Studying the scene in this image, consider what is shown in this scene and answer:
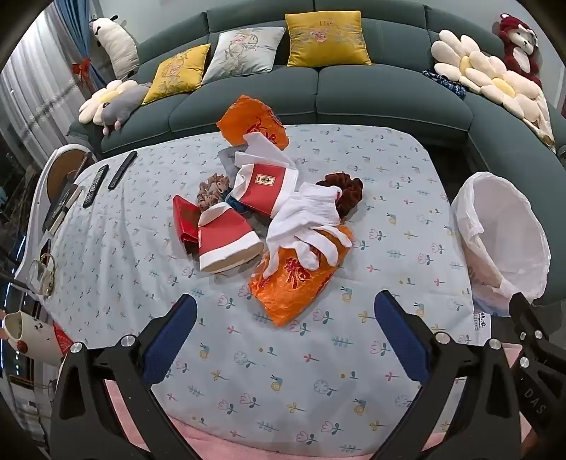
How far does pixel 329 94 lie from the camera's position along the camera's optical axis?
0.709 m

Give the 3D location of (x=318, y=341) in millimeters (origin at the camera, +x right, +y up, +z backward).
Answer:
(39, -126, -221)

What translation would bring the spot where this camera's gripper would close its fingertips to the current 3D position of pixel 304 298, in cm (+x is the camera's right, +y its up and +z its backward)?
(2.4, -4.2, -10.6)

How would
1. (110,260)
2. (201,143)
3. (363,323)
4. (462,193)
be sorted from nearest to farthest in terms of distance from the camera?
1. (363,323)
2. (462,193)
3. (110,260)
4. (201,143)

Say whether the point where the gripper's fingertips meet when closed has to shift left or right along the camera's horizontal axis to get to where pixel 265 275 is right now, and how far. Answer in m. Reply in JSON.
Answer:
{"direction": "left", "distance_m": 0.021}

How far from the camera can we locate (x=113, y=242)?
1.165ft

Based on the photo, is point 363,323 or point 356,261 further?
point 356,261

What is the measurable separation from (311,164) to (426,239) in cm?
23.5

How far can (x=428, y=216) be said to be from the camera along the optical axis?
0.932ft

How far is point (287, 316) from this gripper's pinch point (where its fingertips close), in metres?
0.117

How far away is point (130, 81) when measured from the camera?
1.091 meters

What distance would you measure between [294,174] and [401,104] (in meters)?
0.678

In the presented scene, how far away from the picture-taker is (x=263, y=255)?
29.2cm

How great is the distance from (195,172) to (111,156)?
115.6 cm

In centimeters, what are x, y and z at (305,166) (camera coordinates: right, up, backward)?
(3.8, 11.5, -38.2)

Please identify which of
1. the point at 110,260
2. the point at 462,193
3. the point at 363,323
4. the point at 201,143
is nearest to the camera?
the point at 363,323

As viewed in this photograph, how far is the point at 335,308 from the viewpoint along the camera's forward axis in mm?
239

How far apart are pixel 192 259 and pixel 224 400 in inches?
8.02

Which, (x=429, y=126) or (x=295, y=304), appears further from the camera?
(x=429, y=126)

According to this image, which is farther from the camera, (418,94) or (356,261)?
(418,94)

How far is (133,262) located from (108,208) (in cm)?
24.7

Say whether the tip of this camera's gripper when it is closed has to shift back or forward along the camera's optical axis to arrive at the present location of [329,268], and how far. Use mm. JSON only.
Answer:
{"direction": "forward", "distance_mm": 118}

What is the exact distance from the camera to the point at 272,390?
19.4 centimetres

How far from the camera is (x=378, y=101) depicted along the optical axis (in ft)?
2.182

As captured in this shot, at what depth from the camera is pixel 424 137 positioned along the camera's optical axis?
2.389 ft

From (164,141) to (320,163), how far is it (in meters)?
0.956

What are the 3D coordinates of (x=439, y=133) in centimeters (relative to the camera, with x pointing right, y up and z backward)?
(65.2, 40.4, -67.2)
